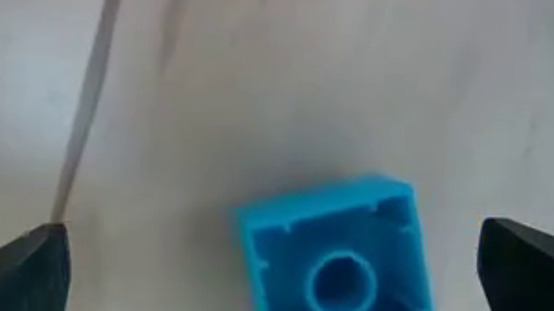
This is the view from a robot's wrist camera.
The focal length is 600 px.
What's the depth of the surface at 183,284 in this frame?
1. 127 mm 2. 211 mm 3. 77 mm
1. 127 mm
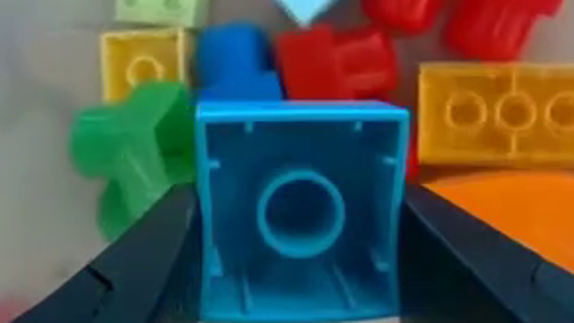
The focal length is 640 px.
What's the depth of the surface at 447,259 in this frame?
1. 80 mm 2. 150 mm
1. 80 mm
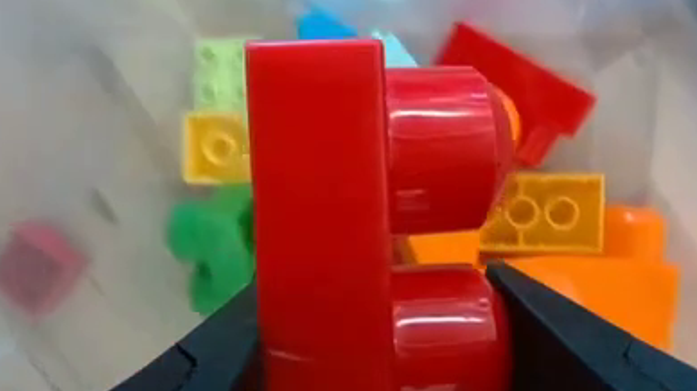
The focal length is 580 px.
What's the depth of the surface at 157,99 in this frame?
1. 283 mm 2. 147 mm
1. 283 mm
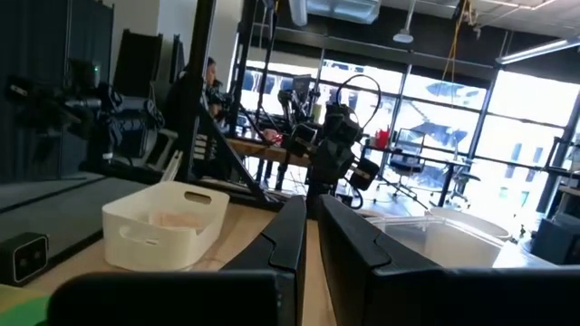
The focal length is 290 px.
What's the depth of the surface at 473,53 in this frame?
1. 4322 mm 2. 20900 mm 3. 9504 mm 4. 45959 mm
1. 4322 mm
